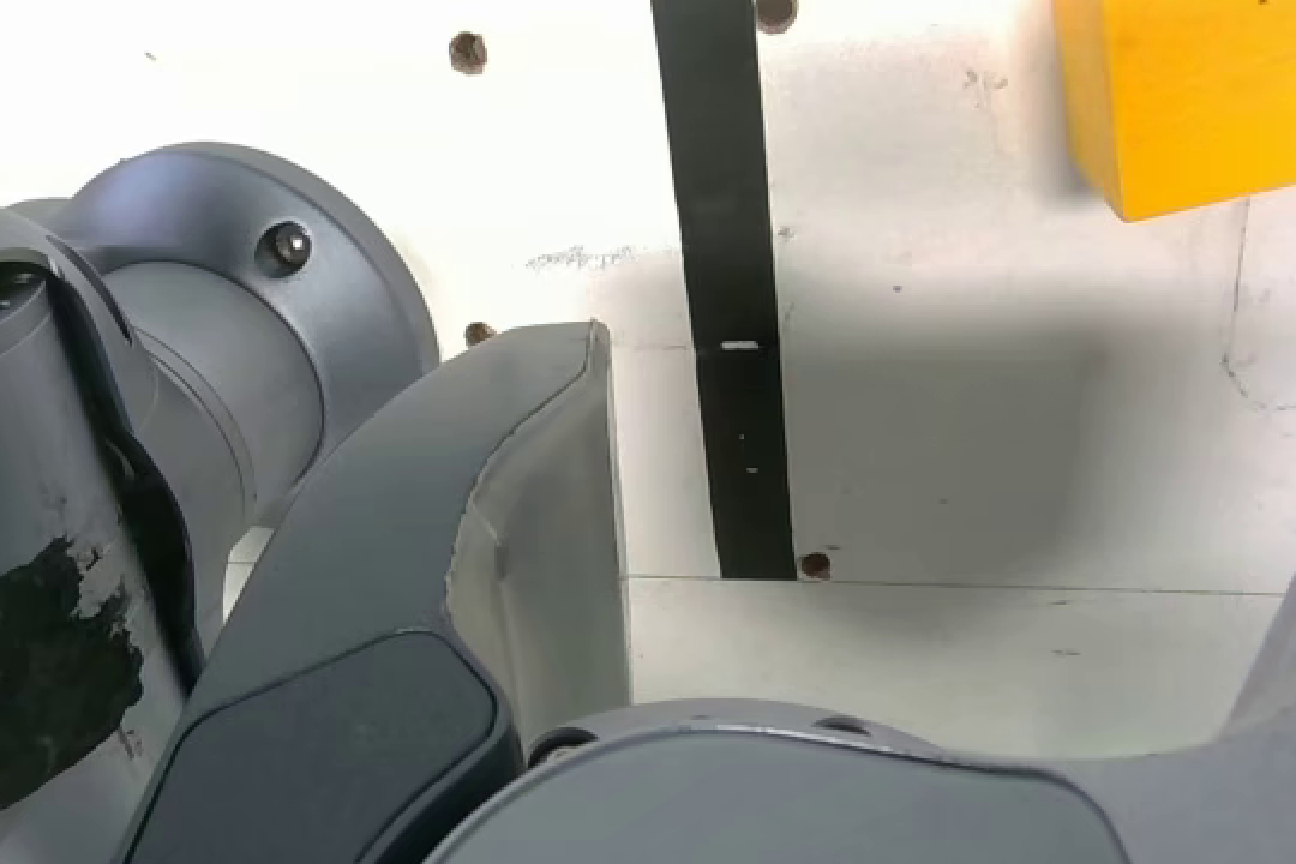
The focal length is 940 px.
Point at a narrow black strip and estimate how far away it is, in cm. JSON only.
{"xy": [718, 253], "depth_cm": 20.9}
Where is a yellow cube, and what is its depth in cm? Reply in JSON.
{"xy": [1220, 34], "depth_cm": 13.4}
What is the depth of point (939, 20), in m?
0.177
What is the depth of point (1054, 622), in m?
0.237
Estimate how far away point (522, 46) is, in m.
0.196
